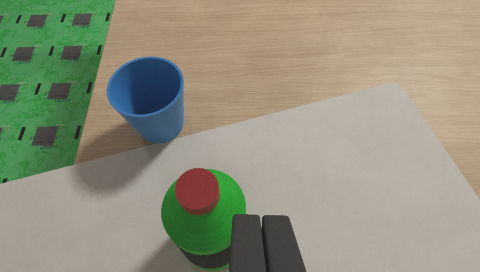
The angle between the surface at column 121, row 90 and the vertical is 9 degrees.
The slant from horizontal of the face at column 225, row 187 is 53 degrees.
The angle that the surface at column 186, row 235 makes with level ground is 53 degrees.
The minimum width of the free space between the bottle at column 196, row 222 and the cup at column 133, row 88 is 3 inches.
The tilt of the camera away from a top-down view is 30 degrees.
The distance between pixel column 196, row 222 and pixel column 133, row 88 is 8 inches.
